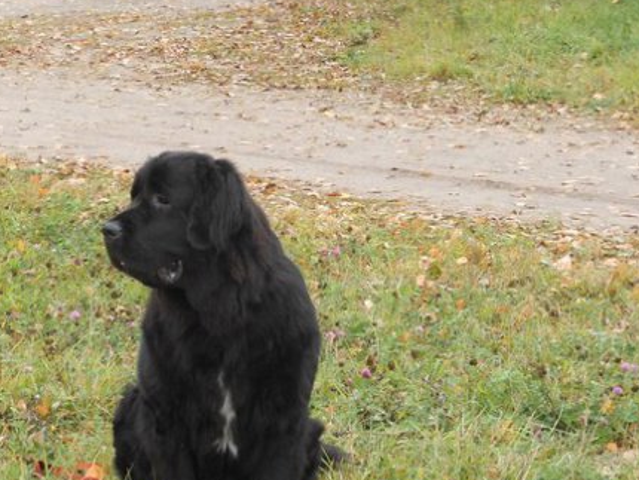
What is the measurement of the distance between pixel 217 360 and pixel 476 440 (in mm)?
1524

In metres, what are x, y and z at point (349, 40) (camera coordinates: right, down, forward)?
(0.41, -2.76, 15.73)

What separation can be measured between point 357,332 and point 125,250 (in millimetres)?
2524

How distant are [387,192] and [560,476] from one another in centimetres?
506

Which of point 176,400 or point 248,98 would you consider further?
point 248,98

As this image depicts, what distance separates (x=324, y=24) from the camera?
16.7 meters

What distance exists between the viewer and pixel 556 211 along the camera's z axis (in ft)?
29.2

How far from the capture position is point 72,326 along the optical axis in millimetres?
5987

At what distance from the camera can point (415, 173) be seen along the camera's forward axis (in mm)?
9989

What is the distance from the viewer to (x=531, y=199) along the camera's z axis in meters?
9.26

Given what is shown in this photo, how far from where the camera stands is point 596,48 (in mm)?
14145

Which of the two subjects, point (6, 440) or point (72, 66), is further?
point (72, 66)

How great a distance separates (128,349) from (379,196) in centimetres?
385

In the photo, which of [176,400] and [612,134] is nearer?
[176,400]

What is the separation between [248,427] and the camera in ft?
12.8

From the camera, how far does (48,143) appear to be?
1046 centimetres

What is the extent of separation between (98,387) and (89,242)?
2.28 meters

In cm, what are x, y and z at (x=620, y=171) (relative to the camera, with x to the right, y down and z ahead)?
(266, -60, 1010)

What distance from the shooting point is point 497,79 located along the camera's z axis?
13.3 m

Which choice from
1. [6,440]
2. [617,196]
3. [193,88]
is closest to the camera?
[6,440]

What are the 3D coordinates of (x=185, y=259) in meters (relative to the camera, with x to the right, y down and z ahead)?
(-0.46, 0.07, 3.80)

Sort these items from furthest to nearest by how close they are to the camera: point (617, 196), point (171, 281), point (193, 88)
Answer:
point (193, 88) > point (617, 196) > point (171, 281)

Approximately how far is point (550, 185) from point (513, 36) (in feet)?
18.7
